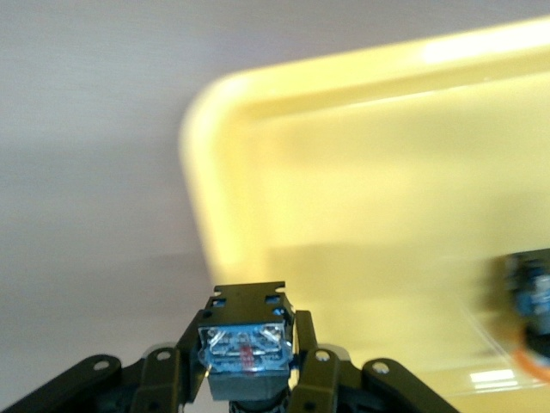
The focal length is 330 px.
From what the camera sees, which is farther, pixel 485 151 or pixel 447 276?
pixel 447 276

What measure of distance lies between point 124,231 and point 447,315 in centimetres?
22.3

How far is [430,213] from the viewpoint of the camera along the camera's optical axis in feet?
0.67

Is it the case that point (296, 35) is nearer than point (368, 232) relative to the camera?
Yes

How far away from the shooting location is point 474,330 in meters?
0.23

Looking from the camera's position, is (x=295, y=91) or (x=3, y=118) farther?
(x=3, y=118)

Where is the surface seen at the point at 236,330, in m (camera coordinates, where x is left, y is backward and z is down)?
(0.015, -0.120, 0.045)

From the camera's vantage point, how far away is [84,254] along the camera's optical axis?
0.710 ft

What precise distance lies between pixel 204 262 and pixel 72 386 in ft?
0.39

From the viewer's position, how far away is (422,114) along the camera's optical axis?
18.7cm

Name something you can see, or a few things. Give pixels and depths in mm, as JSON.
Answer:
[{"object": "dark-bodied yellow button", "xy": [245, 349], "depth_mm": 122}, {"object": "tray", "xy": [387, 215], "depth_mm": 205}]

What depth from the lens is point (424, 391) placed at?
98 millimetres

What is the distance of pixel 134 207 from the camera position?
8.12 inches

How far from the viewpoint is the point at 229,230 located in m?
0.18

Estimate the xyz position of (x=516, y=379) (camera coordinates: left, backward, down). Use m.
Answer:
(-0.175, -0.242, 0.126)

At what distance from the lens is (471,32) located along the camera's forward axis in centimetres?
17.4

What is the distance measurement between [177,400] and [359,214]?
0.483ft

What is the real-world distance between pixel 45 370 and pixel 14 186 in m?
0.14
